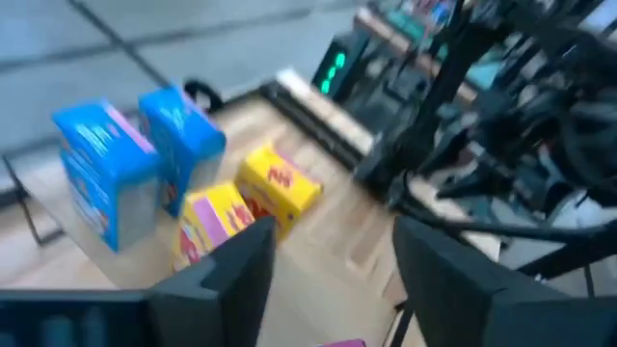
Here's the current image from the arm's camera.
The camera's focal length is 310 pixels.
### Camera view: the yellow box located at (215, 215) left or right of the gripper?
Left.

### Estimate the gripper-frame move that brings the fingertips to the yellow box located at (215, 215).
0.080 metres to the left, 0.050 metres down and 0.108 metres forward.

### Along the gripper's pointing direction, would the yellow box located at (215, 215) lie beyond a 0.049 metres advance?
Yep.

